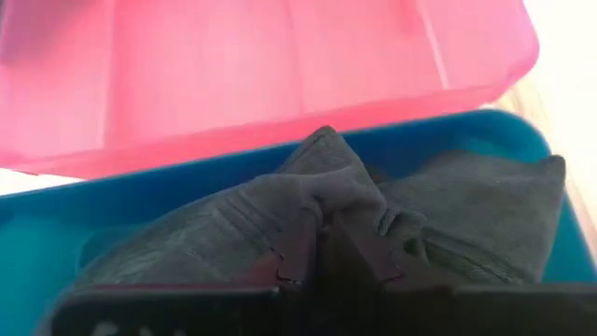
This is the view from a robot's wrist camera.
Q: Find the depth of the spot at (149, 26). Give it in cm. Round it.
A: 24 centimetres
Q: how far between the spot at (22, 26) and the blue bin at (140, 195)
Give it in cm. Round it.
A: 13 centimetres
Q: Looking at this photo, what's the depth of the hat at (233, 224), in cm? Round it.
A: 12 centimetres
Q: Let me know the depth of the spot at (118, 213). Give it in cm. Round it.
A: 17 centimetres
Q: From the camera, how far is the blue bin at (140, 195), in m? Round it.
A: 0.15 metres
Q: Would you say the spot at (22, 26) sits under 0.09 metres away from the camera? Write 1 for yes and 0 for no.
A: 0
